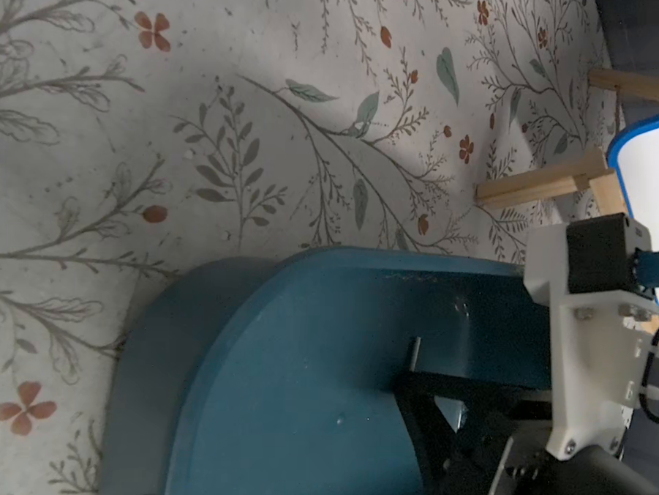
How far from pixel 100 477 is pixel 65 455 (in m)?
0.013

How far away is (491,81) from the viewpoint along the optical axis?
0.317 m

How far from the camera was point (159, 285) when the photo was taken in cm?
18.2

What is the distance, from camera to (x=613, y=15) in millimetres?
468

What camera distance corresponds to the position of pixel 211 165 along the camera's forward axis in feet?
0.622

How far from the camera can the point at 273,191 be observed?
0.688 feet

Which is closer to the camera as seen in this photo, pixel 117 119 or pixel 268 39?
pixel 117 119

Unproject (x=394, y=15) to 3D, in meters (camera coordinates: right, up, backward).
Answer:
(0.034, 0.111, -0.247)

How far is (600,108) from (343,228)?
1.211 ft

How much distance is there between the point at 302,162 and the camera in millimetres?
218

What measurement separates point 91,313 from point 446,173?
200 mm

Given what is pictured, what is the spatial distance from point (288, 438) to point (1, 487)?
0.101 meters

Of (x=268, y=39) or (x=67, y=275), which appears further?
(x=268, y=39)

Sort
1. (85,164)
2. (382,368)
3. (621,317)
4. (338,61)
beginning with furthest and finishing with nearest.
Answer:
1. (382,368)
2. (338,61)
3. (621,317)
4. (85,164)

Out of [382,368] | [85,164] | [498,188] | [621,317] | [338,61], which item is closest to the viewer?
[85,164]

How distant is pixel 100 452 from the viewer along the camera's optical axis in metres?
0.175

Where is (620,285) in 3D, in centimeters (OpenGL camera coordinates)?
(11.4, -1.4, -17.7)

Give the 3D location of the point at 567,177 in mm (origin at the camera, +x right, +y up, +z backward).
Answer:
(147, 40, -284)

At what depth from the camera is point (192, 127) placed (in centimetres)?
18.3

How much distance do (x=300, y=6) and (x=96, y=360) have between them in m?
0.147

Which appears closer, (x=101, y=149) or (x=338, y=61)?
(x=101, y=149)

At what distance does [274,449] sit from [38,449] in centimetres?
8.8

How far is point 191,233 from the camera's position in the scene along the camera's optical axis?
0.614 ft
